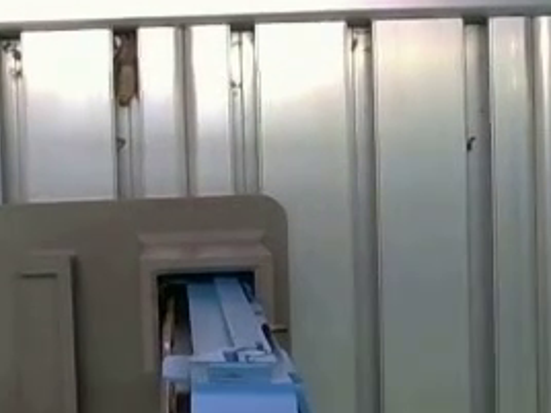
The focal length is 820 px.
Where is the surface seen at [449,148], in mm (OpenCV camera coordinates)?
(59, -20, 286)

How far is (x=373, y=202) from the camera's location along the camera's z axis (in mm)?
285

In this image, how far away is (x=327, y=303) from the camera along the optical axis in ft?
0.93

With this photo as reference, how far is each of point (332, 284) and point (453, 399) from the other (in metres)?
0.06

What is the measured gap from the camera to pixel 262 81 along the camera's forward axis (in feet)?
0.91

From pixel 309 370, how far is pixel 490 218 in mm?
81

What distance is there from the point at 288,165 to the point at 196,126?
3.4 cm

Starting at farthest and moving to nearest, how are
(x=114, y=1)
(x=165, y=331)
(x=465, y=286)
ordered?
(x=465, y=286) → (x=114, y=1) → (x=165, y=331)

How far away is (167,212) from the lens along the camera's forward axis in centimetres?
26.9

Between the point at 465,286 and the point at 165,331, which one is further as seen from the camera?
the point at 465,286

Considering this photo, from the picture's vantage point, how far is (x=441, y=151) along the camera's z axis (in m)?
0.28

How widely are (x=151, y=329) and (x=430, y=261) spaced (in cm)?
10.4

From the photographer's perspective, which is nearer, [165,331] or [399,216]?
[165,331]

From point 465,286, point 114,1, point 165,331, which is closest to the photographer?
point 165,331

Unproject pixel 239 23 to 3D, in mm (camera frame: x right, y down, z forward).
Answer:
(-12, -62, 276)

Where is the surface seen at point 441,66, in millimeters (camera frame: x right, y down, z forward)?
(56, -48, 283)

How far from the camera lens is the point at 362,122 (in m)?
0.28

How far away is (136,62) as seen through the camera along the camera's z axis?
27.4 cm

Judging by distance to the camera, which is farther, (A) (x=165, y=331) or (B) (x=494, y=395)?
(B) (x=494, y=395)

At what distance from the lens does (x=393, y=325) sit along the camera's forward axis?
0.29 meters

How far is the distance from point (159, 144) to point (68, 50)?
4.4cm

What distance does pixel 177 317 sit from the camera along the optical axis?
217 millimetres

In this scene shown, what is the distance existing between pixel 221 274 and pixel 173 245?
0.087ft
